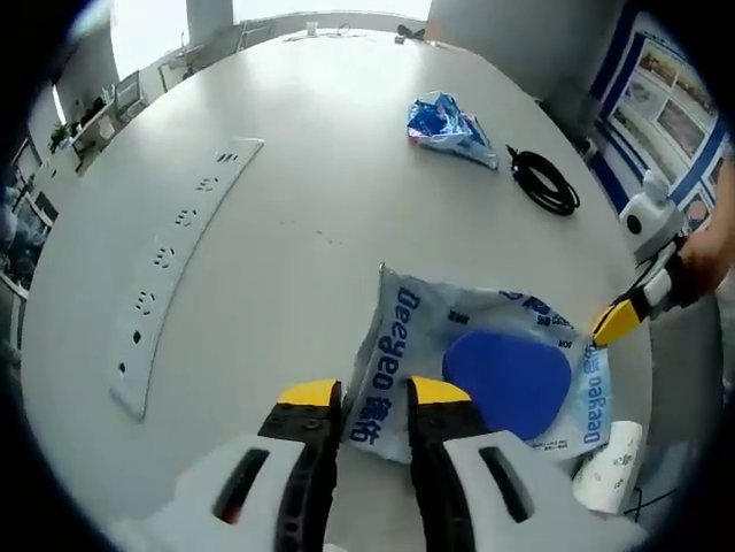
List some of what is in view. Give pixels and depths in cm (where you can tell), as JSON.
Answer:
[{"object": "round blue disc", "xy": [507, 380], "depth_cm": 12.4}, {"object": "black cable coil", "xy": [542, 182]}, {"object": "white table", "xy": [287, 173], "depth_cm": 20.0}, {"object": "long white power strip", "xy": [172, 265], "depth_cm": 14.6}, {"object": "crumpled blue wrapper", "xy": [448, 121], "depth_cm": 25.2}]

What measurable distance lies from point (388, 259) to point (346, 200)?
6.3 centimetres

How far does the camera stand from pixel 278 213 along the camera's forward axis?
178 millimetres

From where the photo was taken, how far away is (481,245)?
0.609ft

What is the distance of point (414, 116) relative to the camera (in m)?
0.26

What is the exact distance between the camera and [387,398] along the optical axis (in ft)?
0.38

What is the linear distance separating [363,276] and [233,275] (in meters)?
0.09

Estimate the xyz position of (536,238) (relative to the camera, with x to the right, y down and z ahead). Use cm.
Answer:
(16.1, -3.4, 20.0)

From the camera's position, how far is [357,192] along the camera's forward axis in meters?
0.20

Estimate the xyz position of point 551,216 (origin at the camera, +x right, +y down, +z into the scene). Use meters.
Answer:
(0.206, -0.066, 0.221)

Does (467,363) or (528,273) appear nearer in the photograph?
(467,363)

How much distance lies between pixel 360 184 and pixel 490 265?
12.9 cm

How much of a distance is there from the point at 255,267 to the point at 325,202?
0.08m

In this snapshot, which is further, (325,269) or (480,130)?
(480,130)

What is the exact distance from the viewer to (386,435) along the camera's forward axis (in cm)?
10.9

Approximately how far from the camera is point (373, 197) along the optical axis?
0.641 ft

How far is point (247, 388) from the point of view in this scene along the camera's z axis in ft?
0.39

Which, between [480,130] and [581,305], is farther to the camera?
[480,130]
